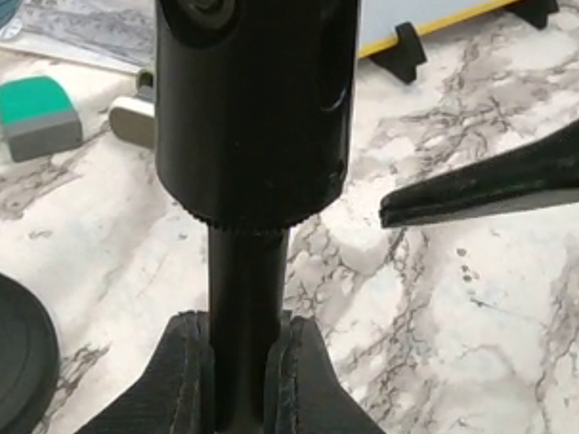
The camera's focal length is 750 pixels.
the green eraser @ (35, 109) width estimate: 43 mm.
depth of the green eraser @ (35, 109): 442 mm.
